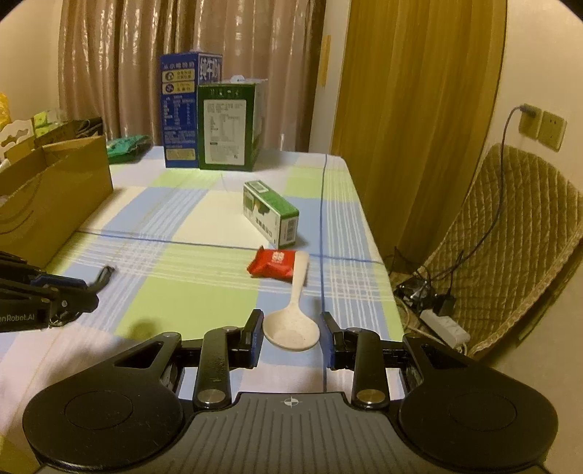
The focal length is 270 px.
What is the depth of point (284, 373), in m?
0.236
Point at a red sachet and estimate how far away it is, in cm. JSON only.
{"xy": [272, 264], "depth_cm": 33.5}
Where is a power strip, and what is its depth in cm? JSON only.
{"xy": [446, 328], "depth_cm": 62.3}
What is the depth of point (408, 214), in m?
0.853
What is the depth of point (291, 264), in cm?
33.9
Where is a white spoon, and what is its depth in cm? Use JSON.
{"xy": [288, 328], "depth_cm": 15.1}
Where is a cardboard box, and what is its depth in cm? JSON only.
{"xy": [183, 71], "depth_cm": 45.8}
